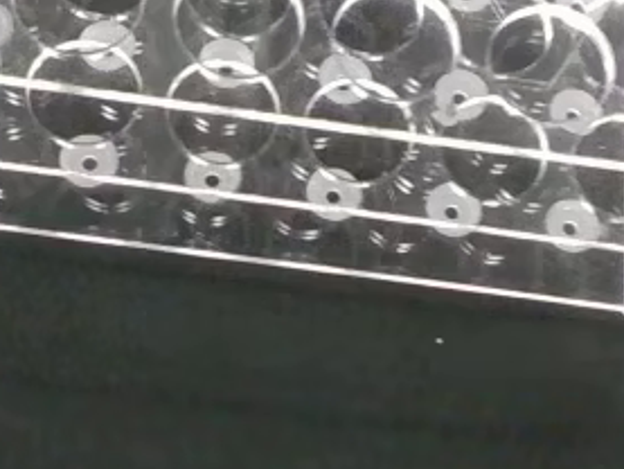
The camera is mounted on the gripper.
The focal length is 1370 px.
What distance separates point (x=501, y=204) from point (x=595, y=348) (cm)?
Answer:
approximately 3.4 cm
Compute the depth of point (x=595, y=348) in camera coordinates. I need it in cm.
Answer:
approximately 27.3 cm
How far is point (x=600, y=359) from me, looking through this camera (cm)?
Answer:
approximately 27.3 cm
